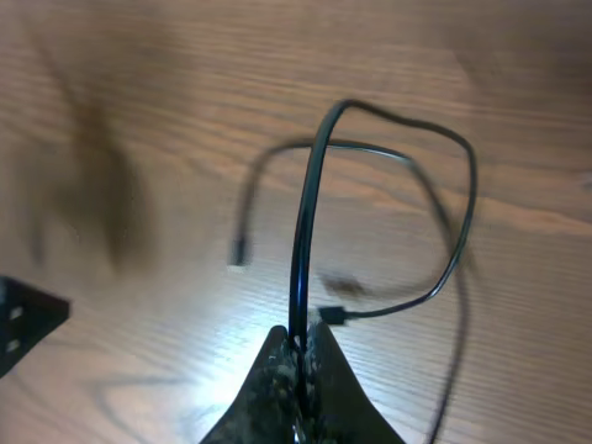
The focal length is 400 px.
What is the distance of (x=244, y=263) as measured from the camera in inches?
13.57

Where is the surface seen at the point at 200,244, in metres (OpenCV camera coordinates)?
(-0.085, 0.020, 0.354)

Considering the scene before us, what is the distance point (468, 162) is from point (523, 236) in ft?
0.221

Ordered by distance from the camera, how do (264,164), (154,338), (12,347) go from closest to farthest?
(12,347), (264,164), (154,338)

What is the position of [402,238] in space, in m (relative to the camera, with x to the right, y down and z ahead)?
(0.083, 0.013, 0.315)

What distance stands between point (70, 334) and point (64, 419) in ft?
0.275

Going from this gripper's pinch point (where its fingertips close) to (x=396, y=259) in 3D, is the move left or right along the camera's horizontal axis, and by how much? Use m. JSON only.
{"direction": "right", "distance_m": 0.080}

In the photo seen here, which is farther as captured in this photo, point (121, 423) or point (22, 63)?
point (22, 63)

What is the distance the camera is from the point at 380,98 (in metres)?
0.320

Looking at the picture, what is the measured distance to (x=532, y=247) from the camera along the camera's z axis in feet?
0.963

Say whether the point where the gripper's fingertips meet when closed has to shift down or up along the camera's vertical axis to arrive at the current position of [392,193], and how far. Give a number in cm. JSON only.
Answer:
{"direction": "up", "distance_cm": 5.7}

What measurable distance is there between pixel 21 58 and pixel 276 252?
337 millimetres

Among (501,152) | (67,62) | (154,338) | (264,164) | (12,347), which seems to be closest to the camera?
(12,347)

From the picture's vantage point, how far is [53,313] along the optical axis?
29.5 cm

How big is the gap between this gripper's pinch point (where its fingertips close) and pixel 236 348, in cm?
26.6

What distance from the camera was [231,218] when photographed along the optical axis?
13.70 inches

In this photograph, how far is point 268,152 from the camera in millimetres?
341

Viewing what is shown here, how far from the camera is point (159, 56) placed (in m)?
0.366

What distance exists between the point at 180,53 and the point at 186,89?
0.112ft

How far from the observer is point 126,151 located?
0.373m

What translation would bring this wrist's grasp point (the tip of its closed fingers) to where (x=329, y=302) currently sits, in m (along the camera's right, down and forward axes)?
(0.029, 0.031, 0.232)

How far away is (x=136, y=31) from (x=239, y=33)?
0.105 meters

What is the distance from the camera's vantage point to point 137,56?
1.220 feet

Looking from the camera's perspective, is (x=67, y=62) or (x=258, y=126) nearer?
(x=258, y=126)

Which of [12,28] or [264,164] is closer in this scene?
[264,164]

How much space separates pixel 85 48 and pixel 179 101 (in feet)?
0.392

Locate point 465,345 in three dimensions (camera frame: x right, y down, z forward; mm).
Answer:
(128, 93, 303)
